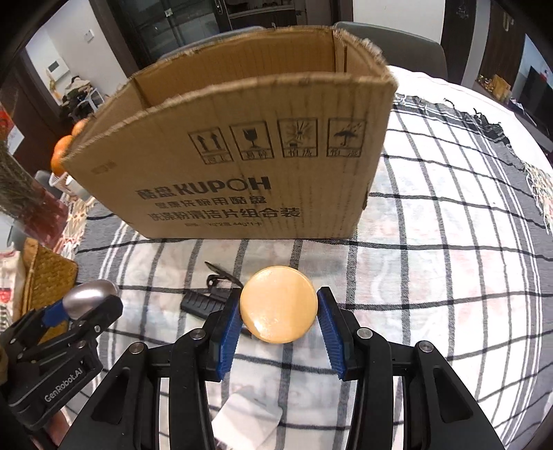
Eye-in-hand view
the round orange-yellow lid real width:
4 cm
real distance the round orange-yellow lid seen at [279, 297] to the plaid cloth seen at [448, 258]:
18 cm
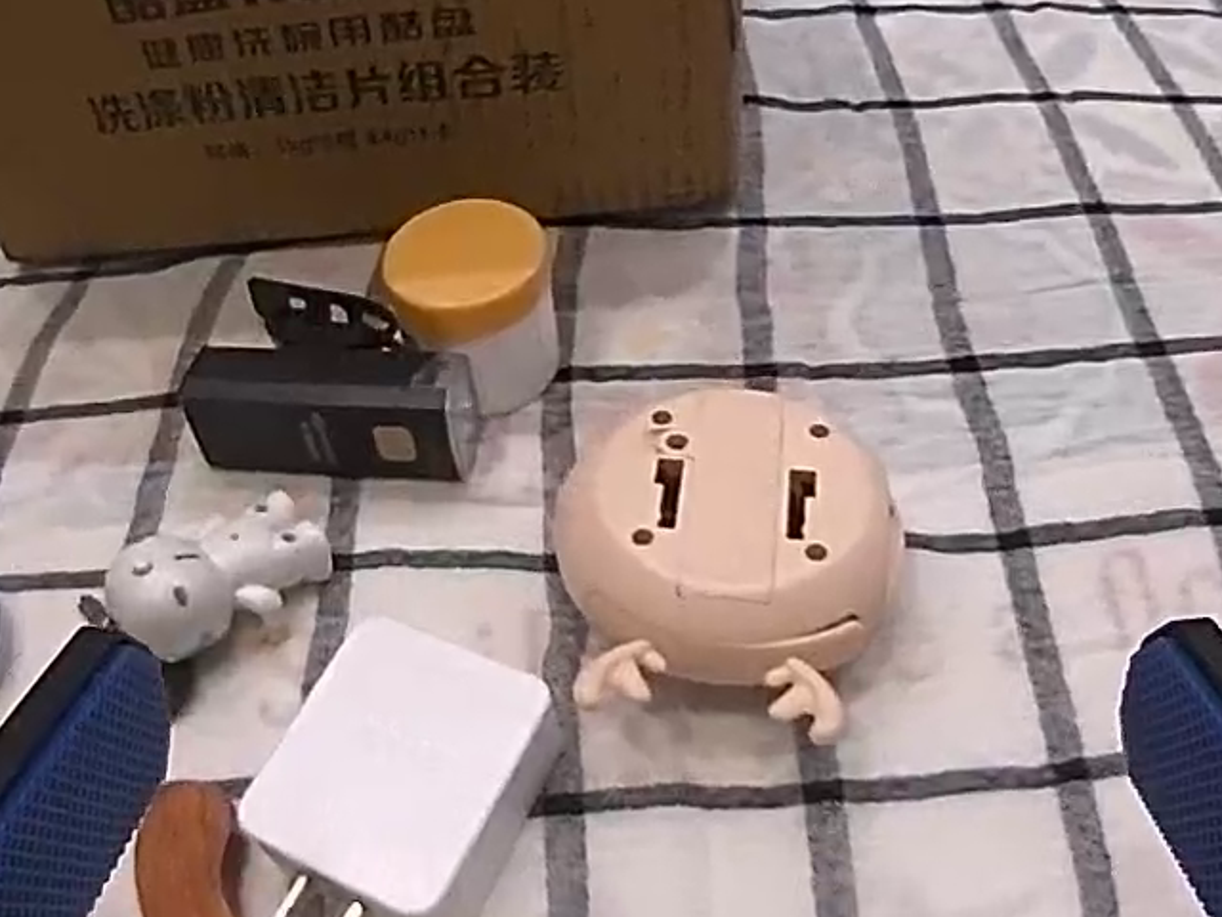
the yellow-lidded jar real width:
5 cm
real distance the white charger seen at [405, 780] to the beige toy seen at [734, 537]:
8 cm
